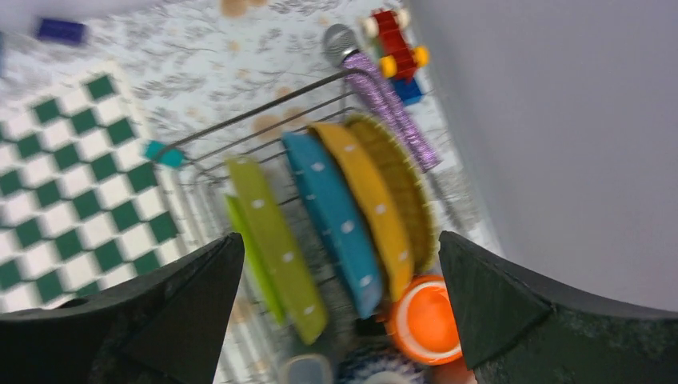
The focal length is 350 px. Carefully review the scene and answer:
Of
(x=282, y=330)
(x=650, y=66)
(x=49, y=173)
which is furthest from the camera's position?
(x=49, y=173)

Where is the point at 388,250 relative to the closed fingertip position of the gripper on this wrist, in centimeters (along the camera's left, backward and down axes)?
(-3.7, -11.7, 2.3)

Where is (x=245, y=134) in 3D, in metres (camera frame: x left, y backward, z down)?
(0.133, -0.471, -0.084)

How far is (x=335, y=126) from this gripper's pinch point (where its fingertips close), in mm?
167

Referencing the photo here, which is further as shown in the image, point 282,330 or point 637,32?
point 282,330

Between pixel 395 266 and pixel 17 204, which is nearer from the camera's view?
pixel 395 266

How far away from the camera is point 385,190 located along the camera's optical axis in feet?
0.88

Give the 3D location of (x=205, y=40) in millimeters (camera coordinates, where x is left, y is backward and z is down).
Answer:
(200, -500, -226)

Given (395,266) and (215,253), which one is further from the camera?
(395,266)

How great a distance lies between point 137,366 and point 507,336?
87 millimetres

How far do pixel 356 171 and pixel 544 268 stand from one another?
0.30 meters

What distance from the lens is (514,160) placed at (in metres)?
0.41

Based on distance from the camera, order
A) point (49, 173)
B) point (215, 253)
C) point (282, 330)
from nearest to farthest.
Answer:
point (215, 253), point (282, 330), point (49, 173)

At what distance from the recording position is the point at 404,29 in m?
0.47

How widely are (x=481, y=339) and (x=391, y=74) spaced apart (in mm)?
403

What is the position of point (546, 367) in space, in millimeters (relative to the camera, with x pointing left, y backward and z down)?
(-42, -70, 35)

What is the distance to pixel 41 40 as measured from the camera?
1.593ft

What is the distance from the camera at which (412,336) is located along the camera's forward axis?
0.32 m

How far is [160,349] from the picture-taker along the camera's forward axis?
0.08 m

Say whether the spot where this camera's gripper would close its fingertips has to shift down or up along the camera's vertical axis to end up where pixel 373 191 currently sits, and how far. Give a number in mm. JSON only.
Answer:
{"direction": "up", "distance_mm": 22}

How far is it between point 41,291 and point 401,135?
0.48 m

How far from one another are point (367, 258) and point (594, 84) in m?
0.24

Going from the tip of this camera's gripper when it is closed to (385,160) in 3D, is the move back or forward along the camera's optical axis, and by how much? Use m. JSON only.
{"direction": "forward", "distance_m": 0.143}

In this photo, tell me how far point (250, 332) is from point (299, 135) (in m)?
0.26

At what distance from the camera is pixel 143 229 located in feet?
1.43

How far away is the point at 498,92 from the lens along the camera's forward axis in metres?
0.41

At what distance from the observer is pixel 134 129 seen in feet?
1.52
